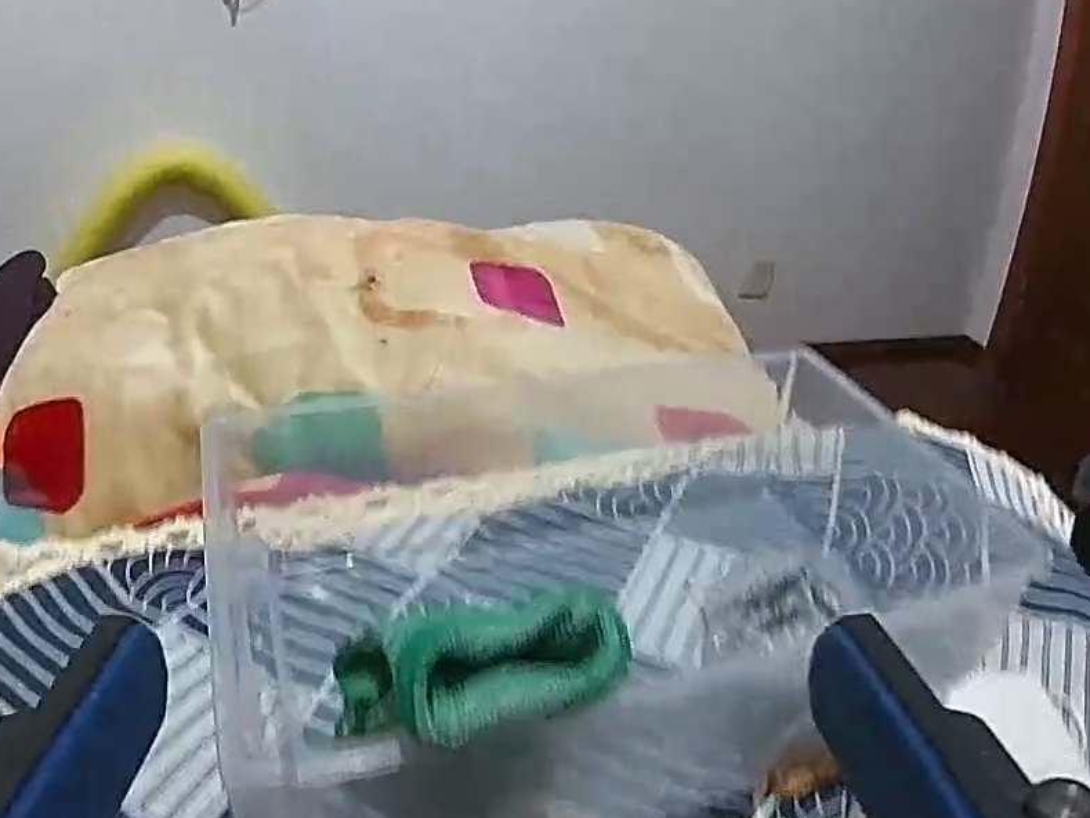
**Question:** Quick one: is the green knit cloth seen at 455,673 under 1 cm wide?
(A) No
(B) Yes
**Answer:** A

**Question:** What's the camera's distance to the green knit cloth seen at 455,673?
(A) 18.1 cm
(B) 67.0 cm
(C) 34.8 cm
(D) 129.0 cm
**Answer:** A

